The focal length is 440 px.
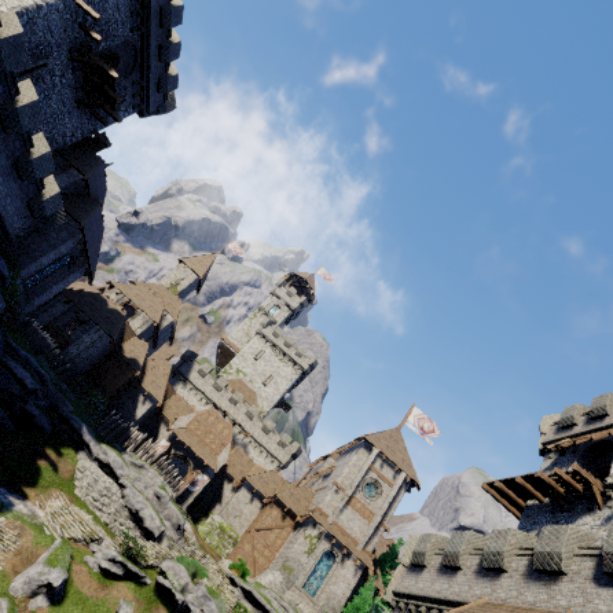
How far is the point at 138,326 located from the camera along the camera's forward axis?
46.2 metres

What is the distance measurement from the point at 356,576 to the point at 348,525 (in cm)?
395

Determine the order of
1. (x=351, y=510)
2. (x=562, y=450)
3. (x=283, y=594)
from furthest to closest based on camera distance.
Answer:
(x=351, y=510) → (x=283, y=594) → (x=562, y=450)

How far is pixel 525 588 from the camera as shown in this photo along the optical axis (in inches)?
653

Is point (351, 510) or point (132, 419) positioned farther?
point (132, 419)

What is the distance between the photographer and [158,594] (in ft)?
80.2

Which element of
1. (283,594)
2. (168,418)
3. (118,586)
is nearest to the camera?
(118,586)

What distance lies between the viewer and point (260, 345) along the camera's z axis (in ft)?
237

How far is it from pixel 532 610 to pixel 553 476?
45.4ft

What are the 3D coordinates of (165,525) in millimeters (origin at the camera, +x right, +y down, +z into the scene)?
(-10523, 16390, 31137)

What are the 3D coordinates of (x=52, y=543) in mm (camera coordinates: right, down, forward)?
(-14011, 13139, 22793)

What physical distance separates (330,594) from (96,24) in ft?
144

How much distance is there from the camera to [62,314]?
38429 mm

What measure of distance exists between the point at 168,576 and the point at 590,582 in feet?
71.6

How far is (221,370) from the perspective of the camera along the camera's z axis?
224 ft

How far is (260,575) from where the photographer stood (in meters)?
35.0

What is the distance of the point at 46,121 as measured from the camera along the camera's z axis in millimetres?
29535

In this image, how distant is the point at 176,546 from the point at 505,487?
80.2 ft

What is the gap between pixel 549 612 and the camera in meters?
14.9

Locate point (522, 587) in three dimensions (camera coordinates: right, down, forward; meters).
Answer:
(8.38, 11.03, 16.74)

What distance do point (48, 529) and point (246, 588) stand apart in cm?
1546

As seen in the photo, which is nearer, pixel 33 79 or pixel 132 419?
pixel 33 79
